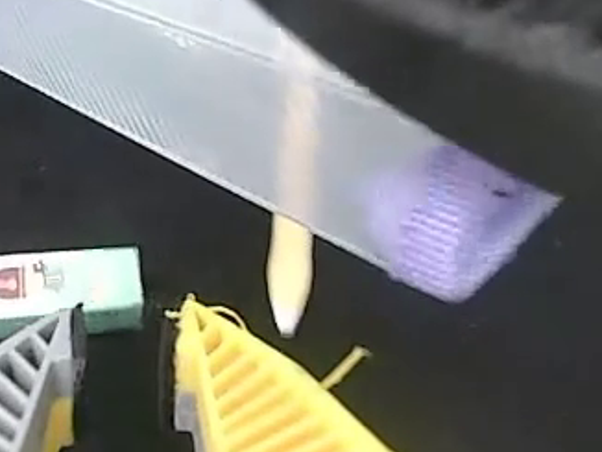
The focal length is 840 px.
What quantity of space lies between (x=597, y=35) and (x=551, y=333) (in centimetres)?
18.5

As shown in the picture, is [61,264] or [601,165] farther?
[61,264]

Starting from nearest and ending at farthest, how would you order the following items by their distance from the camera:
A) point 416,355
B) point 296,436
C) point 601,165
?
point 601,165, point 296,436, point 416,355

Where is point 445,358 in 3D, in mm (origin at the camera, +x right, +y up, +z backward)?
(38, -36, -237)

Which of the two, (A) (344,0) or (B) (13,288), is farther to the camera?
(B) (13,288)

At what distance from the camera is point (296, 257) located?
24.1cm

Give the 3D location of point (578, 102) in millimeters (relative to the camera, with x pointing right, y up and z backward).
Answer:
(23, 10, -75)

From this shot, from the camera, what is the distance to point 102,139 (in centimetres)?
24.9

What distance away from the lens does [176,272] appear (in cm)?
23.1

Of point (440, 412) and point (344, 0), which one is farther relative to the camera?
point (440, 412)

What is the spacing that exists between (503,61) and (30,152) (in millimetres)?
191

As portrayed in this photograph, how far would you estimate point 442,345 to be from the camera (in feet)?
0.78

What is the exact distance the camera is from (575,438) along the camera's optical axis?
23.3cm

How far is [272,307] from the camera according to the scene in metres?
0.23

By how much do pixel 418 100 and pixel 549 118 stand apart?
0.01m

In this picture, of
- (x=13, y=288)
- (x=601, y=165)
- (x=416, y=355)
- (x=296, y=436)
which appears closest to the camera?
(x=601, y=165)

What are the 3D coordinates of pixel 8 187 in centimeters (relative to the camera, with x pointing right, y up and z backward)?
(-8.4, 1.1, -23.4)

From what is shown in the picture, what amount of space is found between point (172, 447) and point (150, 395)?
0.01 metres

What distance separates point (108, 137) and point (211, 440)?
0.16 meters

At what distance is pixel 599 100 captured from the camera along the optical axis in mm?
74

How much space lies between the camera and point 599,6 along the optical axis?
0.249 feet

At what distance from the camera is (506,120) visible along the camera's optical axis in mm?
81

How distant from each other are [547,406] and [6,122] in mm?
172
